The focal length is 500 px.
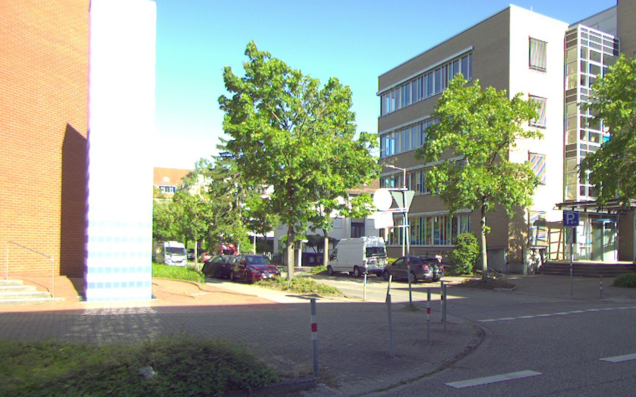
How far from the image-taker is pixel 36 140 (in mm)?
18329

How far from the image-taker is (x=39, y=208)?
59.9 feet

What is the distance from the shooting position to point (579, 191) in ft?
111

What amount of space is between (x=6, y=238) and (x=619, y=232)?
3624 cm

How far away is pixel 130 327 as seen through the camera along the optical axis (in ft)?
29.3

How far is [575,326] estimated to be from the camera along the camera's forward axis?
982 centimetres

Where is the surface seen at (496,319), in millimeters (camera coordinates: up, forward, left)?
(-2622, 10944, -4031)

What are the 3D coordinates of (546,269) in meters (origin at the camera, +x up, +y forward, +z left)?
(-3.82, 27.21, -12.81)

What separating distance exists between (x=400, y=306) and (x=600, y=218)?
25.9 metres

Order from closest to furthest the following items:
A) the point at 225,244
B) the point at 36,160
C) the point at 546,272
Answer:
the point at 36,160 → the point at 546,272 → the point at 225,244

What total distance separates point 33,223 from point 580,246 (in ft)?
105

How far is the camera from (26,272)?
15.9m

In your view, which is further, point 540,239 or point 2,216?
point 540,239

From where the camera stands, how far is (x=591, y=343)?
7.89 metres

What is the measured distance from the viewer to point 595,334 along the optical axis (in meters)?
8.86

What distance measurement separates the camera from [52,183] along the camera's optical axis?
61.7ft

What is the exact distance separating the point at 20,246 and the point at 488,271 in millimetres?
22008

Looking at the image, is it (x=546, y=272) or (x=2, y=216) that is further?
(x=546, y=272)

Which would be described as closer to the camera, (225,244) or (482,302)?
(482,302)

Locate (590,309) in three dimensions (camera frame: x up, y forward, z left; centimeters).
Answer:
(-283, 1270, -722)

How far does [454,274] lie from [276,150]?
1397 centimetres

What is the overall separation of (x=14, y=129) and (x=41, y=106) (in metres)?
1.41

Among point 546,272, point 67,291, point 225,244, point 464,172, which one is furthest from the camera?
point 225,244
